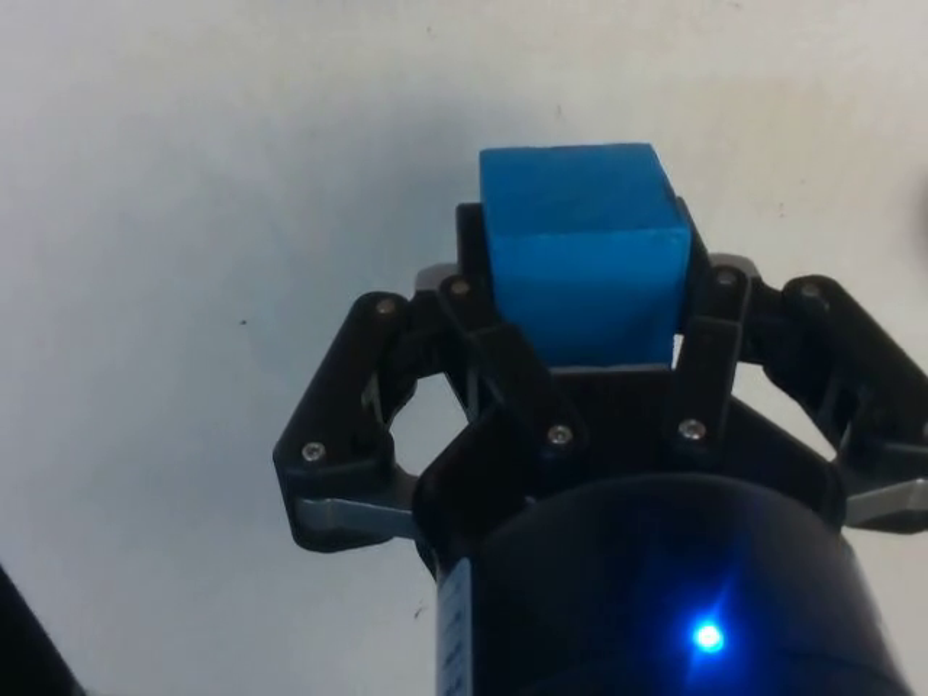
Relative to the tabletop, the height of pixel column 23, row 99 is 0 millimetres.
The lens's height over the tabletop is 334 millimetres.
